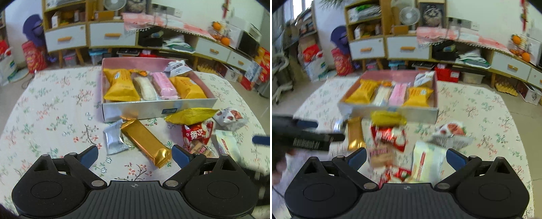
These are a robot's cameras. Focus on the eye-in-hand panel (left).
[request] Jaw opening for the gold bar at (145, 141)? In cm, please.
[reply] 3.4 cm.
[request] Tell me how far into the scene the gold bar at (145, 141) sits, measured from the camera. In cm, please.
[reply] 19.8 cm.
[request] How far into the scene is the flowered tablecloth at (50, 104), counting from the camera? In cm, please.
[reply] 24.9 cm.
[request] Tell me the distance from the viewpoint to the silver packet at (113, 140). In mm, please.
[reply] 193 mm.
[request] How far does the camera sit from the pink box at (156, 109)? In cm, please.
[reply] 22.7 cm.
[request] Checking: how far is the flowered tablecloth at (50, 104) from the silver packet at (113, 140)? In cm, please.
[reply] 18.7 cm.
